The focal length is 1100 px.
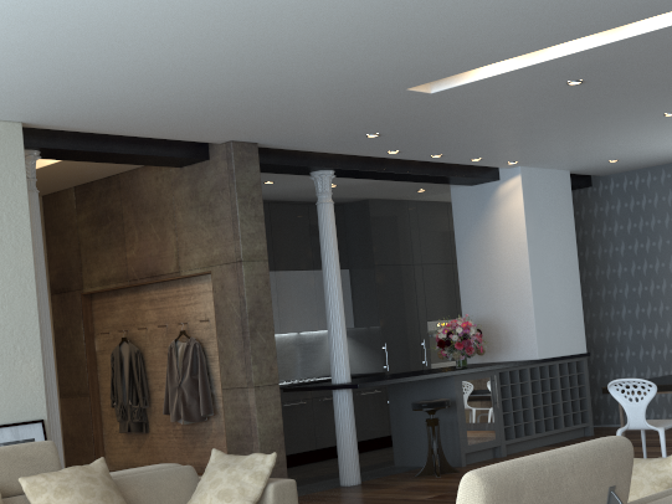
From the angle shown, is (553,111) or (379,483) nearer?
(553,111)

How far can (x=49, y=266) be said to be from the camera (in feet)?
36.0

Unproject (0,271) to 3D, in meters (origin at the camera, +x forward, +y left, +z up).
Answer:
(7.46, 2.19, -0.13)

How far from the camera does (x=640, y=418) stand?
832 cm

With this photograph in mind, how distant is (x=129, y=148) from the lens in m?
8.63

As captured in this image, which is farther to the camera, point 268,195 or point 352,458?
point 268,195

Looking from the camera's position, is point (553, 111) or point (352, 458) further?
point (352, 458)

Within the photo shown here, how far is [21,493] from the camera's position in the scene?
18.8ft

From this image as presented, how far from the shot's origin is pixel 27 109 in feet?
24.2

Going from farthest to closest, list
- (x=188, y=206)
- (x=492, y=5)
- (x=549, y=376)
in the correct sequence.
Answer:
(x=549, y=376) > (x=188, y=206) > (x=492, y=5)

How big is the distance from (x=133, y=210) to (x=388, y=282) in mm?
4216

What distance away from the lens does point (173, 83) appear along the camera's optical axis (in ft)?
22.8

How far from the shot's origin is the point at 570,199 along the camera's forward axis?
12.2 m

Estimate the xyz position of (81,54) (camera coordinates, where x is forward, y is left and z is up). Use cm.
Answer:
(615, 136, 106)

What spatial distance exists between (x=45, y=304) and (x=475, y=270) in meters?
5.38

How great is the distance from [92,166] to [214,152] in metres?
1.22

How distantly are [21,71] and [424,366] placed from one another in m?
8.08

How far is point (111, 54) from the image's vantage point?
6.19 m

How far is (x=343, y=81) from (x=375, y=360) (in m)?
6.45

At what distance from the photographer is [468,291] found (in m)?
12.2

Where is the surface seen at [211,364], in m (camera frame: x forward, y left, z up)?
(9.34, 1.04, -0.95)

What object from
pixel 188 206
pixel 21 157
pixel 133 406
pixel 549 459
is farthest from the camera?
pixel 133 406

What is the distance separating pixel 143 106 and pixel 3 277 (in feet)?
4.78
